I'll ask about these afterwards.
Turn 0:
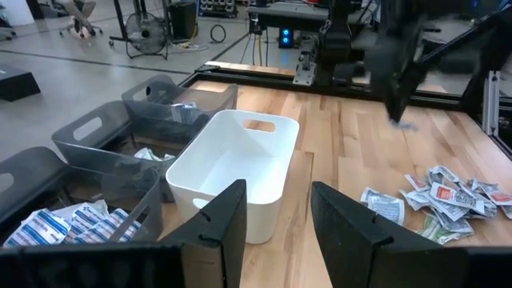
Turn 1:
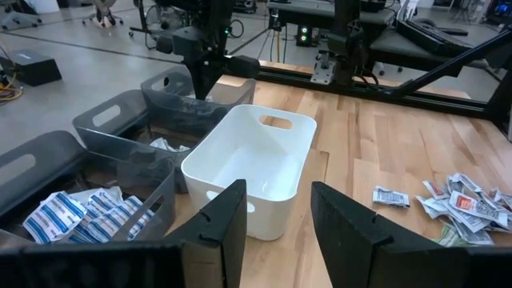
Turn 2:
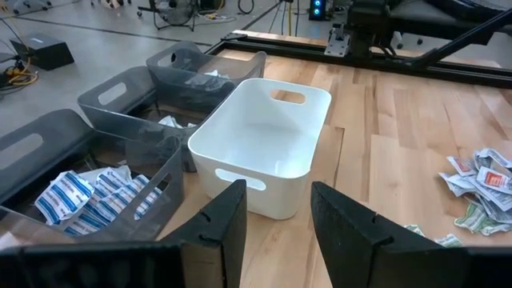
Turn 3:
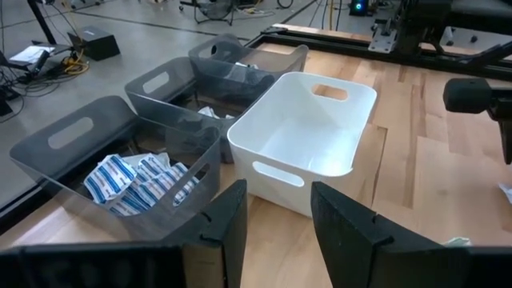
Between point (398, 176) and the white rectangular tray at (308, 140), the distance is 0.133 meters.
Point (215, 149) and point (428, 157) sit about 0.305 meters from each other.
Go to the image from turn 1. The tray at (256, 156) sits 0.450 meters from the camera.
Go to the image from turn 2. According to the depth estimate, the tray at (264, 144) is 0.410 meters from the camera.
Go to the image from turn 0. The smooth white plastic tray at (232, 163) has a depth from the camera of 0.444 meters.
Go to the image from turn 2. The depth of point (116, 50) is 3.028 meters.
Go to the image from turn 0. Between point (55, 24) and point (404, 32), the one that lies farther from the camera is point (55, 24).
